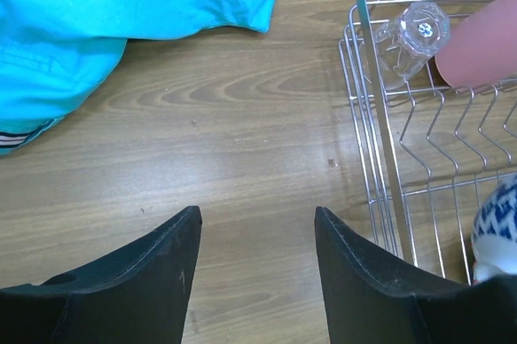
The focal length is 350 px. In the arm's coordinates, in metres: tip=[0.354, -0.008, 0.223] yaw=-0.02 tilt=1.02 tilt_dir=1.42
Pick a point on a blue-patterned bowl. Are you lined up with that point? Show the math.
Blue-patterned bowl: at (513, 228)
Going straight down, the gripper lands at: (223, 216)
Gap right in the image ≈ 0.166 m
Gap up in the image ≈ -0.009 m
Image right, in the arm's axes = (cos(yaw), sin(yaw)) = (cos(-0.02), sin(-0.02)) = (1.000, -0.020)
Image up, in the arm's axes = (-sin(yaw), cos(yaw)) = (0.020, 1.000)
Move = gap right × image right + gap up × image up = 0.166 × (1.000, -0.020) + (-0.009) × (0.020, 1.000) = (0.166, -0.012) m
Target = tip + move = (0.354, -0.008) + (0.166, -0.012) = (0.520, -0.020) m
Distance to move = √(0.166² + (-0.012)²) = 0.166 m
Lined up (within 0.02 m)? 0.166 ≥ 0.02, so no
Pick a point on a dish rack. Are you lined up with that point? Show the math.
Dish rack: at (438, 144)
Going straight down, the gripper lands at: (223, 216)
Gap right in the image ≈ 0.248 m
Gap up in the image ≈ 0.084 m
Image right, in the arm's axes = (cos(yaw), sin(yaw)) = (cos(-0.02), sin(-0.02)) = (1.000, -0.020)
Image up, in the arm's axes = (-sin(yaw), cos(yaw)) = (0.020, 1.000)
Move = gap right × image right + gap up × image up = 0.248 × (1.000, -0.020) + 0.084 × (0.020, 1.000) = (0.250, 0.079) m
Target = tip + move = (0.354, -0.008) + (0.250, 0.079) = (0.604, 0.071) m
Distance to move = √(0.250² + 0.079²) = 0.262 m
Lined up (within 0.02 m)? 0.262 ≥ 0.02, so no
